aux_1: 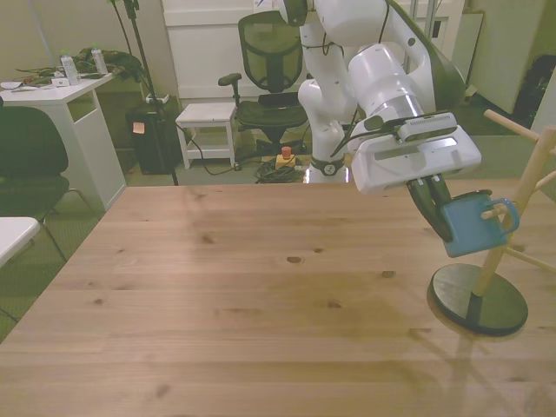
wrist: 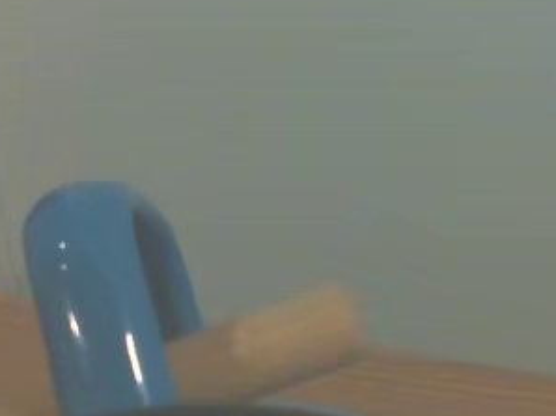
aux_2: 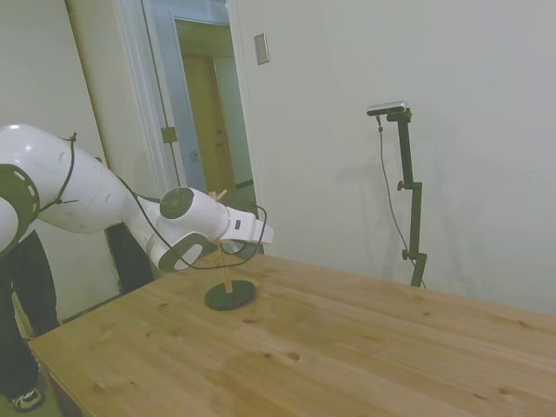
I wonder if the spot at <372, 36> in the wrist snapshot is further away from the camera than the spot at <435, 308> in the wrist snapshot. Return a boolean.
false
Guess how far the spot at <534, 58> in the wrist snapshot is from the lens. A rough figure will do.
The estimated depth of the spot at <534, 58> in the wrist snapshot from the camera is 65 cm.
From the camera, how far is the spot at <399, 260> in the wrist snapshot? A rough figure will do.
Measured from the camera, the spot at <399, 260> in the wrist snapshot is 77 cm away.
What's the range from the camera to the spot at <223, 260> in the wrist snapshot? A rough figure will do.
The distance from the camera to the spot at <223, 260> in the wrist snapshot is 81 cm.
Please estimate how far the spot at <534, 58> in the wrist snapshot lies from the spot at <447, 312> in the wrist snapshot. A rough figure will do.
Measured in 3D, the distance from the spot at <534, 58> in the wrist snapshot to the spot at <447, 312> in the wrist snapshot is 21 cm.
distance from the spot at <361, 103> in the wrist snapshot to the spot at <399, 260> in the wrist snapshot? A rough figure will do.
The spot at <361, 103> in the wrist snapshot and the spot at <399, 260> in the wrist snapshot sit about 12 cm from each other.
